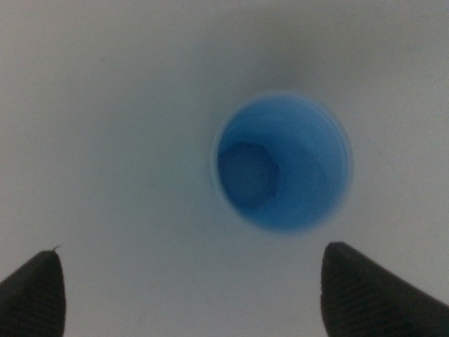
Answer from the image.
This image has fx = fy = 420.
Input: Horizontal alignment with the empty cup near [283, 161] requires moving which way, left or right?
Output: Should be right.
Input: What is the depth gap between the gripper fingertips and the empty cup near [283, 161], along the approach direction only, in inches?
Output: Roughly 6.1 inches ahead of the tips.
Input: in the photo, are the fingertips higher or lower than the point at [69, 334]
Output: The fingertips are higher in the photo.
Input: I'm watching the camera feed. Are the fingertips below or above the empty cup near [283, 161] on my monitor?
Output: In the picture, the fingertips are below the empty cup near [283, 161].
